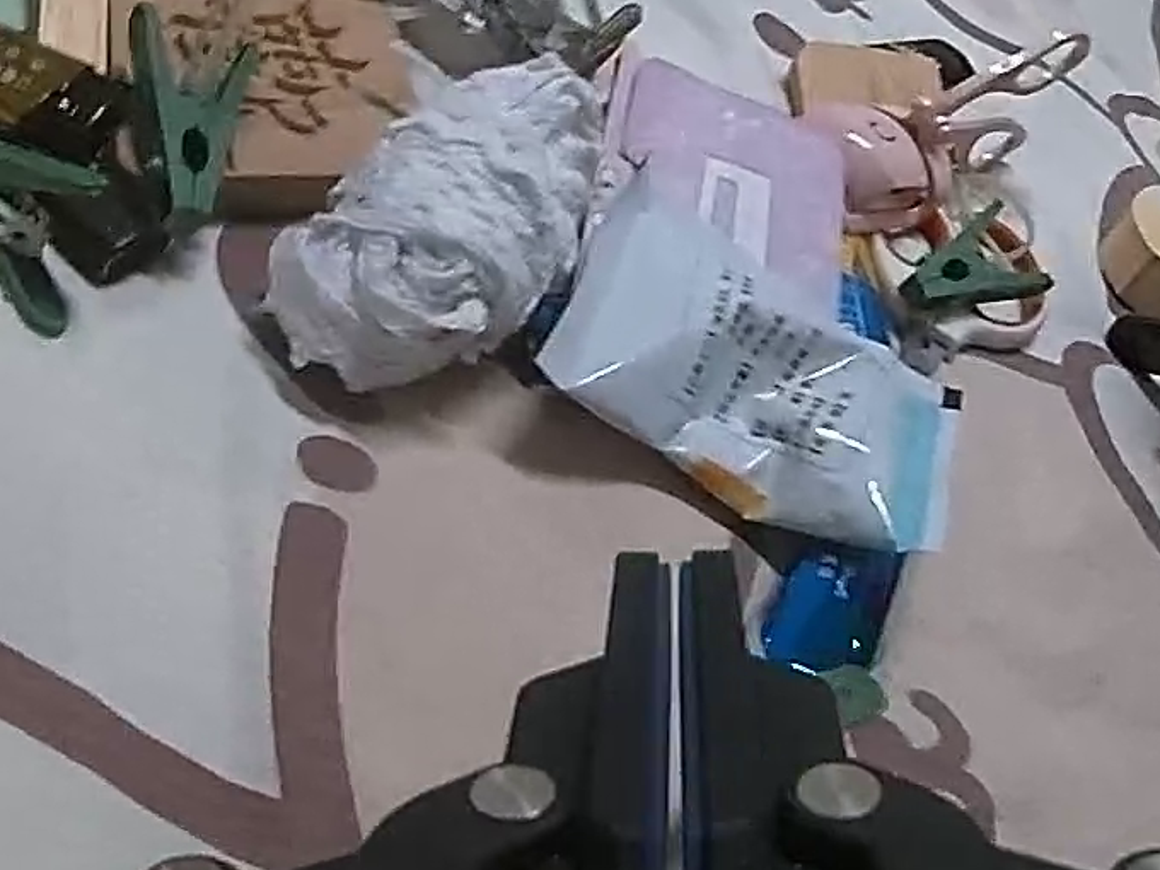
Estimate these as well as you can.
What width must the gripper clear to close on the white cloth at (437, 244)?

1.7 inches

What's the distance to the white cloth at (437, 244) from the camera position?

7.2 inches

